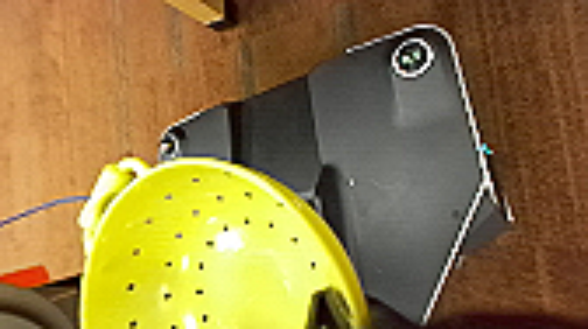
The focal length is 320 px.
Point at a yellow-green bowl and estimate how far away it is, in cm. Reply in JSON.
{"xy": [218, 253], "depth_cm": 15.8}
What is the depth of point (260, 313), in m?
0.146
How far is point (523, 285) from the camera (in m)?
0.623
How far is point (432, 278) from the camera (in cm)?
41.3
